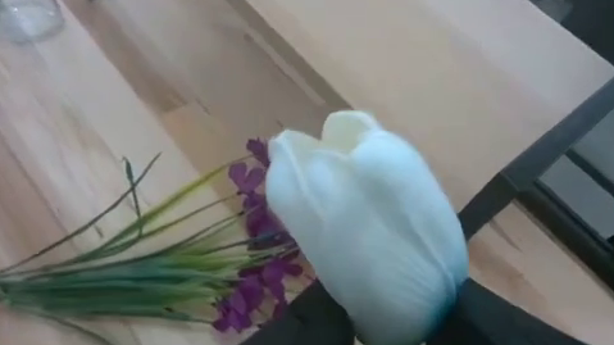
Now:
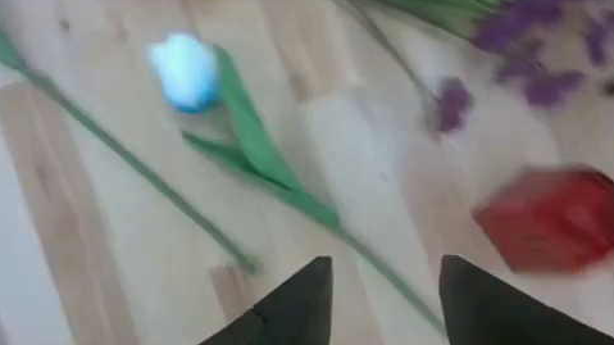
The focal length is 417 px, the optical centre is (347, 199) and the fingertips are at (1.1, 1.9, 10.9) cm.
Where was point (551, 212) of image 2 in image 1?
out of view
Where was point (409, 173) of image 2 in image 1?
out of view
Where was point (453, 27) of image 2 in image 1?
[193, 316]
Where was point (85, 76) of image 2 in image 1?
out of view
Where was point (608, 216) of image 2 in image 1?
out of view
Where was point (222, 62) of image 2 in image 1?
out of view
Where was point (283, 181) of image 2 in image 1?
out of view
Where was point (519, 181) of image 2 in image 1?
out of view
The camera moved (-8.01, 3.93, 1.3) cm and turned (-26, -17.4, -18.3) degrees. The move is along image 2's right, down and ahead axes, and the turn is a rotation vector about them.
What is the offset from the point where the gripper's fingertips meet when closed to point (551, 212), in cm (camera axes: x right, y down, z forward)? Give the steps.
Match in image 1: out of view, so can't triangulate
Depth ≈ 19.3 cm
Right of the camera = (x − centre x) × depth / focal length = (551 − 347) × 19.3 / 417 = 9.4 cm
Down from the camera = (y − centre y) × depth / focal length = (212 − 199) × 19.3 / 417 = 0.6 cm
Offset = (right, down, depth) − fingertips = (9.4, 0.6, 19.3) − (1.1, 1.9, 10.9) = (8.3, -1.3, 8.4) cm
Between the fingers? no
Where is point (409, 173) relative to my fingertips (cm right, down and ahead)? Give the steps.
Match in image 1: out of view, so can't triangulate
Depth ≈ 27.0 cm
Right of the camera = (x − centre x) × depth / focal length = (409 − 347) × 27.0 / 417 = 4.0 cm
Down from the camera = (y − centre y) × depth / focal length = (173 − 199) × 27.0 / 417 = -1.7 cm
Offset = (right, down, depth) − fingertips = (4.0, -1.7, 27.0) − (1.1, 1.9, 10.9) = (2.9, -3.6, 16.1) cm
Between the fingers? no
